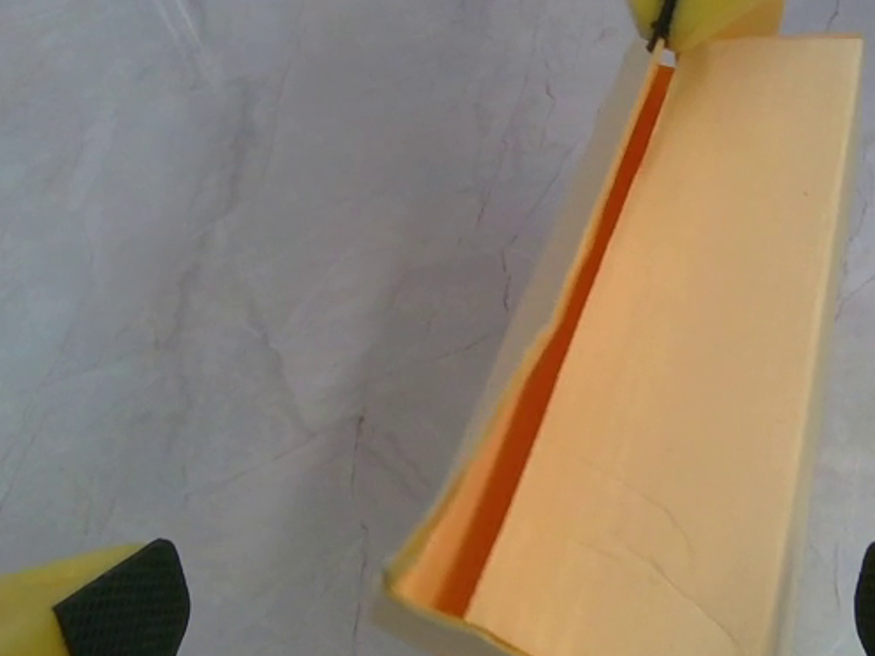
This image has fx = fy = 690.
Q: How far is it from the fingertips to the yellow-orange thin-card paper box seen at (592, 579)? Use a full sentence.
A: The separation between the fingertips and the yellow-orange thin-card paper box seen at (592, 579) measures 10 millimetres.
